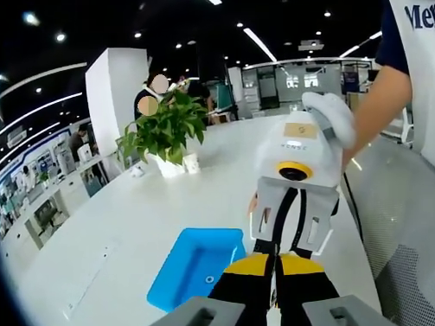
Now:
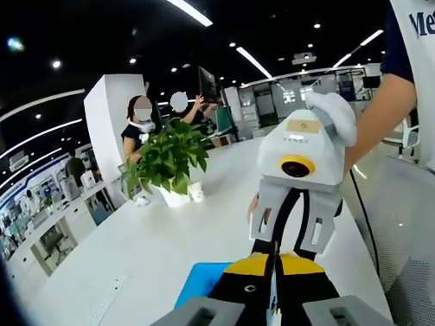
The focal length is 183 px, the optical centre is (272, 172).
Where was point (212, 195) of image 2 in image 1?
[207, 167]
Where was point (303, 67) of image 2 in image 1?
[309, 54]
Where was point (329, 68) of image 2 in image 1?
[336, 58]
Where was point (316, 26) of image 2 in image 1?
[327, 15]
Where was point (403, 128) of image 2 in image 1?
[403, 122]
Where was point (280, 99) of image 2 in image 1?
[283, 84]
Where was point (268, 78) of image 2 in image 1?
[273, 61]
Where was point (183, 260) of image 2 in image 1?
[173, 227]
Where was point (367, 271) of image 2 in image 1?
[356, 250]
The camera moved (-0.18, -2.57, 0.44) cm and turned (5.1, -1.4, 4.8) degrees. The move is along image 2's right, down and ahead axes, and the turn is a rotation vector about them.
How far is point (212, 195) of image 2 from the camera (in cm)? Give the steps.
Same point in image 1: (207, 167)
Lens distortion: small
With the camera's turn undone = (207, 167) rotated by (-5.1, 1.4, -4.8) degrees = (212, 189)
Disparity in y = 189 − 195 = -6 px, too small to triangulate
Estimated depth ≈ 71.4 cm
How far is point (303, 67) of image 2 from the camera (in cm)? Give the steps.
Same point in image 1: (309, 54)
Lens distortion: too large to triangulate
Estimated depth ≈ 471.0 cm
